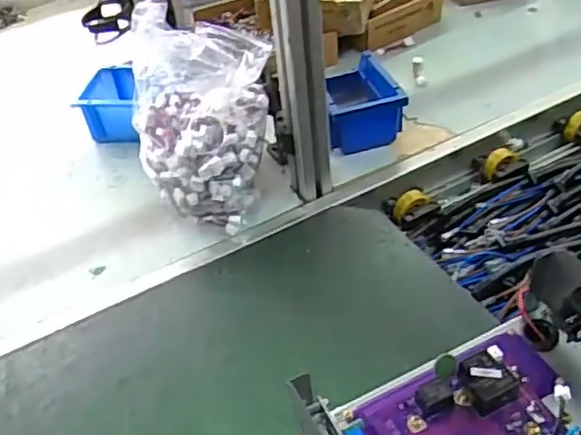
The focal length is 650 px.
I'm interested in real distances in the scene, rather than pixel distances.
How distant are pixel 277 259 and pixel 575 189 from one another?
15.09 inches

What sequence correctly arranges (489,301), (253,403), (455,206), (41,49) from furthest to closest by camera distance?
(41,49)
(455,206)
(489,301)
(253,403)

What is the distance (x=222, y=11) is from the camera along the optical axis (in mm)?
1112

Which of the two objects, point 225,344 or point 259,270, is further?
point 259,270

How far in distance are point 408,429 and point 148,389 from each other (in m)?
0.30

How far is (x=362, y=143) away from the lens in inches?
33.14

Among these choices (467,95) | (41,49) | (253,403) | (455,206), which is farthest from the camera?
(41,49)

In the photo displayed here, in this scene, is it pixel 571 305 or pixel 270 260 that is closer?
pixel 571 305

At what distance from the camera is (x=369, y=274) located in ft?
2.21

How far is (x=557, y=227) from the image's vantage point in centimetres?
76.3

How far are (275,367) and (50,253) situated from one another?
13.03 inches

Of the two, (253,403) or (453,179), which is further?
(453,179)

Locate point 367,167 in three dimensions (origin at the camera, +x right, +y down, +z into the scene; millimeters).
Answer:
(99, -63, 832)

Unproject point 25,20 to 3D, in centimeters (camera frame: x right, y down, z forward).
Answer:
(-59.8, -44.5, 146.1)

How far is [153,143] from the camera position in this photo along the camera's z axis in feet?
2.42

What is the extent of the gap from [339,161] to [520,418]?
18.94 inches

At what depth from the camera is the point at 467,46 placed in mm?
1031

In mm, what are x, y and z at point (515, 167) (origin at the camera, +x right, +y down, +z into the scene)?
(292, -65, 848)

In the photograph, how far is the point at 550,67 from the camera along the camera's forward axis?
0.97 m

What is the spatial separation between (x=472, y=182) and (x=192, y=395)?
47.4 centimetres

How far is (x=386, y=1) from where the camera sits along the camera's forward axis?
3.475ft

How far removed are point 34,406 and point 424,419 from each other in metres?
0.38

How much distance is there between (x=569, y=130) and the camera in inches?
35.29
